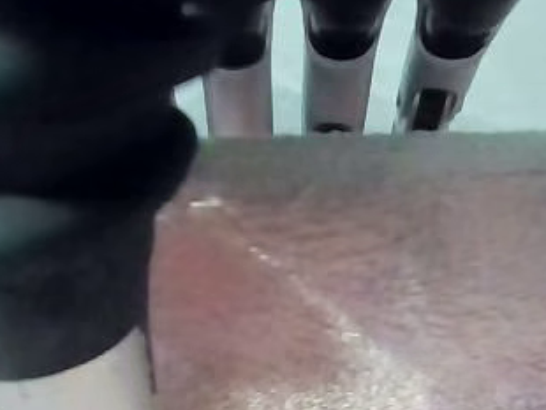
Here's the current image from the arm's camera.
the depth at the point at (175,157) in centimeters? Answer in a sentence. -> The depth is 6.3 cm.
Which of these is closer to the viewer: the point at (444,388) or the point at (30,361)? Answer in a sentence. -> The point at (30,361) is in front.
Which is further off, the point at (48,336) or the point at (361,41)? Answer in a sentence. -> That's the point at (361,41).
